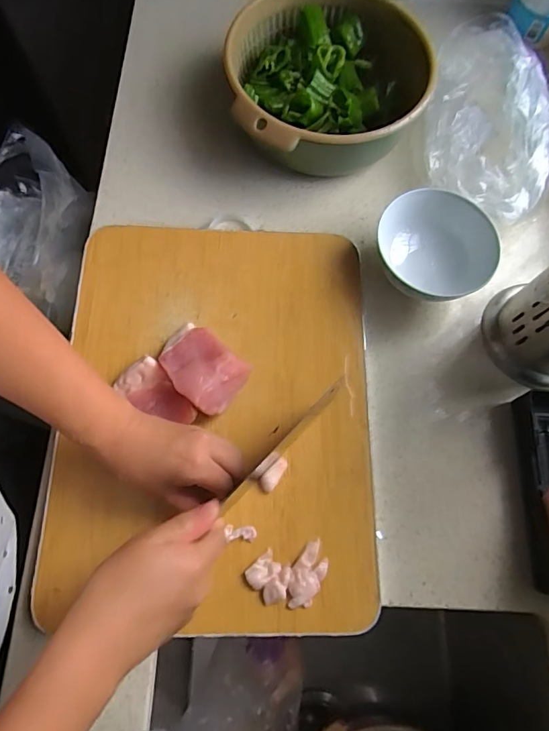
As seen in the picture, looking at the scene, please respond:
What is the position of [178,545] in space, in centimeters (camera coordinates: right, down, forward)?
(-6.5, 12.2, 31.2)

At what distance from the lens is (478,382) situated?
48.8 centimetres

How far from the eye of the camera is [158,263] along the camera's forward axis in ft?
1.639

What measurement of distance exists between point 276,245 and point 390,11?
1.074ft

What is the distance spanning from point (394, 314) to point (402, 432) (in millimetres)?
130

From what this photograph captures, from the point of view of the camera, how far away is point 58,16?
2.554ft

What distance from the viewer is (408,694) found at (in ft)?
1.970

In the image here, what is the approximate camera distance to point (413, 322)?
19.87 inches

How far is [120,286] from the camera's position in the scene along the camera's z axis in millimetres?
488

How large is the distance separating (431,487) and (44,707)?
350 millimetres

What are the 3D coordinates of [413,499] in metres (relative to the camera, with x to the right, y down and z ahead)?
(0.134, 0.129, 0.446)

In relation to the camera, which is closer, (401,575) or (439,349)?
(401,575)

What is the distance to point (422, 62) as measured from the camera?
551 millimetres

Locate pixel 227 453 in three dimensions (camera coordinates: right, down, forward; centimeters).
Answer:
(-4.0, 7.4, 39.1)

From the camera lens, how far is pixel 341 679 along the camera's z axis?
0.600 metres

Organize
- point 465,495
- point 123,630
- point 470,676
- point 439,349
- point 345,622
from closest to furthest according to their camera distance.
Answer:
point 123,630 → point 345,622 → point 465,495 → point 439,349 → point 470,676

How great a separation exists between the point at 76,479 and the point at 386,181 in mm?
484

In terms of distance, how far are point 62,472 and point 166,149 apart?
399 mm

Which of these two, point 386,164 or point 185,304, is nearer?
point 185,304

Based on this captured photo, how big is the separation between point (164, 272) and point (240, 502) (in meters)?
0.253

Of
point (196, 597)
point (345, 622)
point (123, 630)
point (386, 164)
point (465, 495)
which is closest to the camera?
point (123, 630)

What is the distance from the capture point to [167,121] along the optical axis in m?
0.579

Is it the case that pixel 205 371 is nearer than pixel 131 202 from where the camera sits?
Yes
